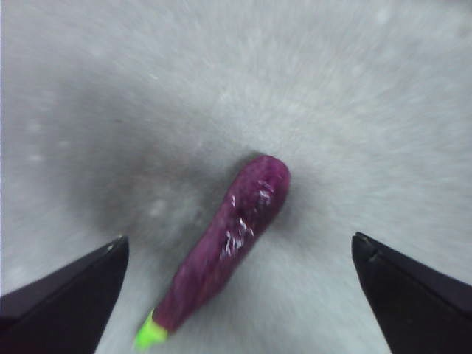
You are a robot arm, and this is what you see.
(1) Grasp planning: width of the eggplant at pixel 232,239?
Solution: 3.4 cm
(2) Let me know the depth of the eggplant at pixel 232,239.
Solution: 24.1 cm
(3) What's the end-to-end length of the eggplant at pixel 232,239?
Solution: 16.2 cm
